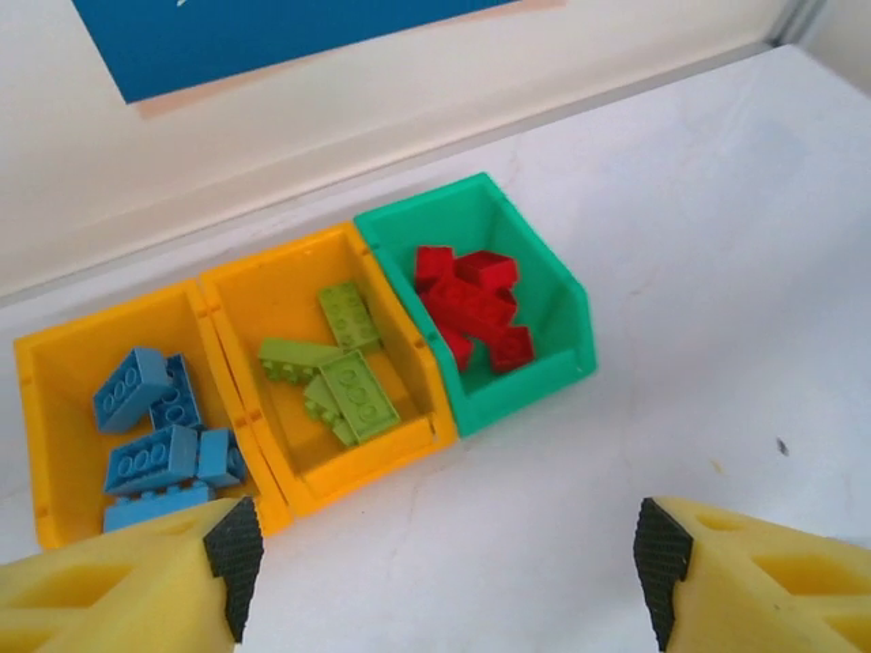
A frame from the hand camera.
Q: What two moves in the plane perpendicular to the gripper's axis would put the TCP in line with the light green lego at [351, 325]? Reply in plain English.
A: Move 7.1 centimetres left and 11.2 centimetres down.
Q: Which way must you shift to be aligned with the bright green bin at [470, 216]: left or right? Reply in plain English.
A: It's right for the bright green bin.
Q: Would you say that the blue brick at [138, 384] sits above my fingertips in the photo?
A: Yes.
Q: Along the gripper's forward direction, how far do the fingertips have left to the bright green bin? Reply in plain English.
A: Close to 38.1 centimetres.
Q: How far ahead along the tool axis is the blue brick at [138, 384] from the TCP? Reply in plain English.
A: Around 23.7 centimetres forward.
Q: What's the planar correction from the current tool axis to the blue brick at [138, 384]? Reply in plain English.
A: Shift 20.5 centimetres left and 12.0 centimetres down.
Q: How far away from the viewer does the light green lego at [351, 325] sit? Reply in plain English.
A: About 42.5 centimetres.
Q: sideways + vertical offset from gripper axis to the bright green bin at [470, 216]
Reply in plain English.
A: It's 2.5 centimetres right and 4.2 centimetres down.
